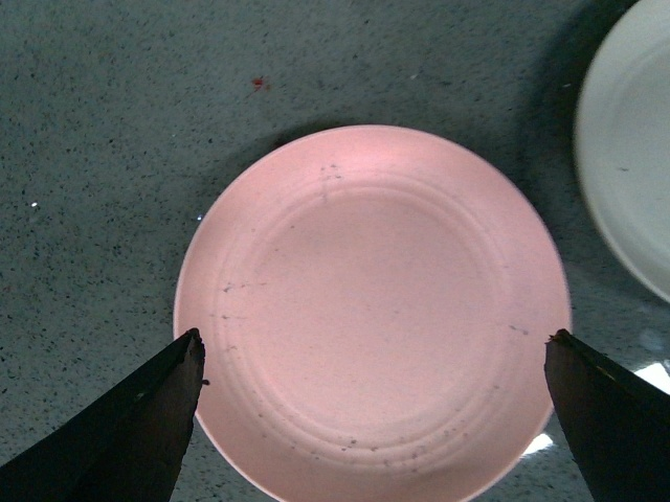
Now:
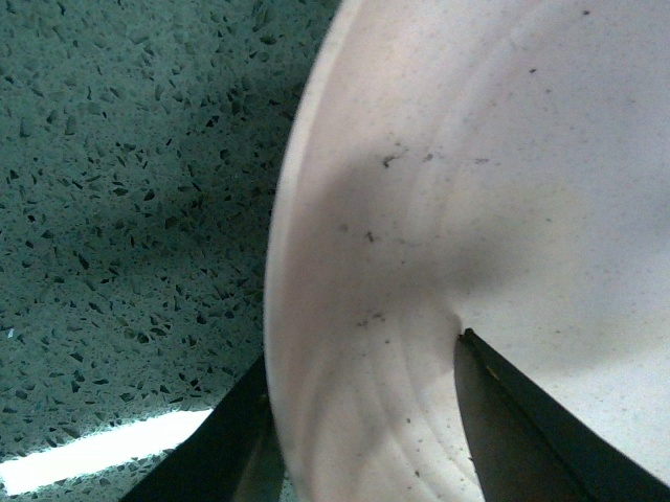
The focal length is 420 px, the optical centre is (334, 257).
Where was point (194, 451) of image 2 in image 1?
on the gripper
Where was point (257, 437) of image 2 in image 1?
on the gripper
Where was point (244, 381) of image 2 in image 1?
on the gripper
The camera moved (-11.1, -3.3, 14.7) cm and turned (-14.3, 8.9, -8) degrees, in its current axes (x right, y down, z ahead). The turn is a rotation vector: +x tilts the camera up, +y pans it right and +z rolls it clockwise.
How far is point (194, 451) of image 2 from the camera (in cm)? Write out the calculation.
In image 1: it moves with the camera, so can't triangulate
Depth ≈ 6.2 cm
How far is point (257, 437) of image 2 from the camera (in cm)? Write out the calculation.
In image 1: it moves with the camera, so can't triangulate
Depth ≈ 6.6 cm
